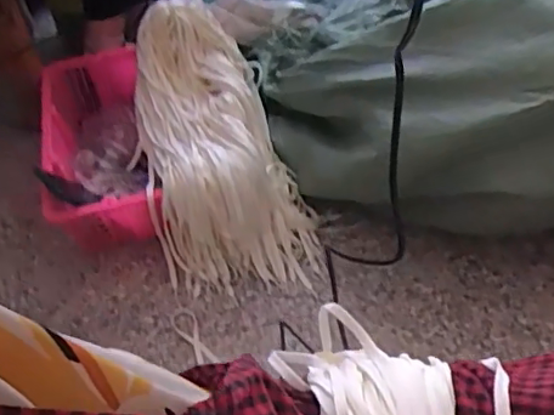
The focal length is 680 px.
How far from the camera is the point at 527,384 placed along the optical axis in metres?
0.42

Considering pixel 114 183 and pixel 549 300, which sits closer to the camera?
pixel 549 300

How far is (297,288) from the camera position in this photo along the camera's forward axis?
95.1 centimetres

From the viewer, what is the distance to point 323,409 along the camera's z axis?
0.42m

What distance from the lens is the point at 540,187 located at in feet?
2.59

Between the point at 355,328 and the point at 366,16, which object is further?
the point at 366,16

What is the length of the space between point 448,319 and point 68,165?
0.60m

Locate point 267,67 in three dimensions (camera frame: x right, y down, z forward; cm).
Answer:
(-1.5, -22.5, 110.0)

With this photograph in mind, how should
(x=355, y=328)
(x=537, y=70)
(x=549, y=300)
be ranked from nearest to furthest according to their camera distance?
(x=355, y=328)
(x=537, y=70)
(x=549, y=300)

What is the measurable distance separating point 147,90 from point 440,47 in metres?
0.50

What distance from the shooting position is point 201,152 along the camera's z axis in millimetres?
951

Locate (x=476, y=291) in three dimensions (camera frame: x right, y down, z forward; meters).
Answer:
(0.271, 0.114, 0.924)

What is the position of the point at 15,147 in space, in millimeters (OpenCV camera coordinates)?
(-462, -106, 1207)

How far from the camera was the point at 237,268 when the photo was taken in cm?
96.9

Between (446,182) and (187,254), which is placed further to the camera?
(187,254)

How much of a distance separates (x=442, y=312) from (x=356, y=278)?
0.412ft

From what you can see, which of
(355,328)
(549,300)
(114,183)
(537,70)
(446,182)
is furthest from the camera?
(114,183)

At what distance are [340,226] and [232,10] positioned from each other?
44.7 centimetres

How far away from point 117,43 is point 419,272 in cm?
62.7

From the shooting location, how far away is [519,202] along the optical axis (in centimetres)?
81.6

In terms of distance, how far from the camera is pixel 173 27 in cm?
110.4

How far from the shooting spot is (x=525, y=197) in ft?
2.65

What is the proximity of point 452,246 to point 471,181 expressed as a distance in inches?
7.13
